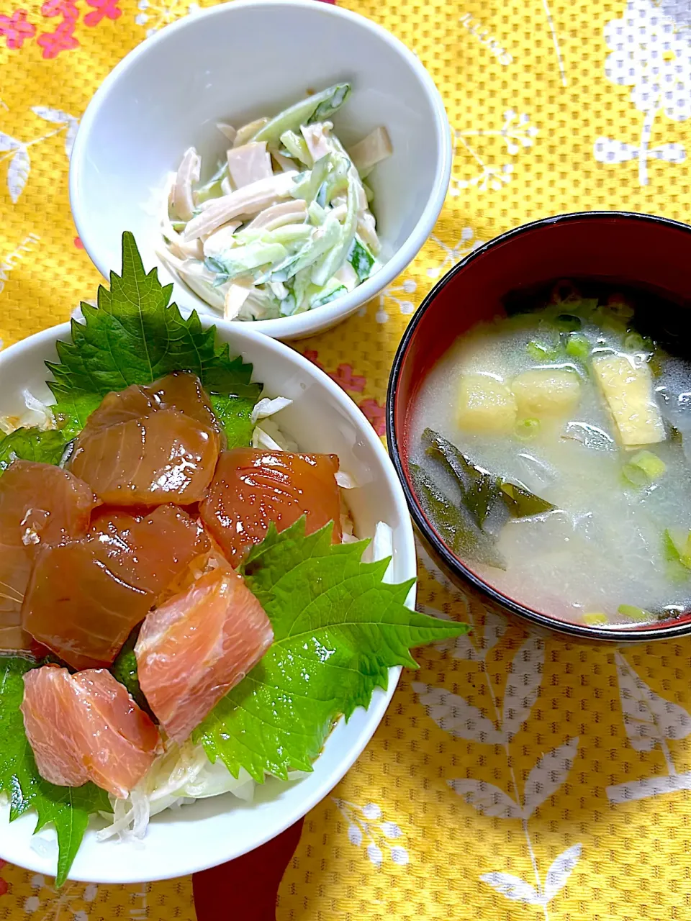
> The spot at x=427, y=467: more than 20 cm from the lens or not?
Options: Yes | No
Yes
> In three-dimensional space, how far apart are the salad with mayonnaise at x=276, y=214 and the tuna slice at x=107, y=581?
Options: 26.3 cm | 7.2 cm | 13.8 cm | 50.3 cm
13.8 cm
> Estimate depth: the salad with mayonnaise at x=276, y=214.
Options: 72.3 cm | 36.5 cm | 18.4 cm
36.5 cm
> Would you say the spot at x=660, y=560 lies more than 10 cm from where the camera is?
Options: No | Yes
Yes
